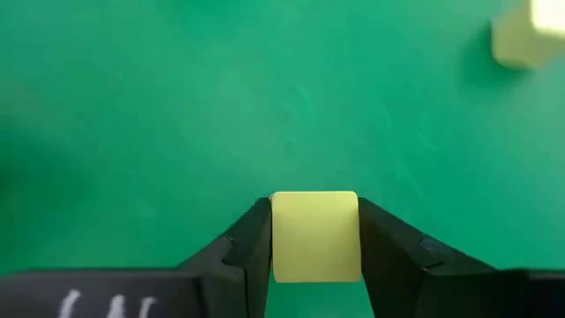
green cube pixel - Not visible
closer one (the surface at (189, 168), the surface at (504, 18)) - The surface at (189, 168)
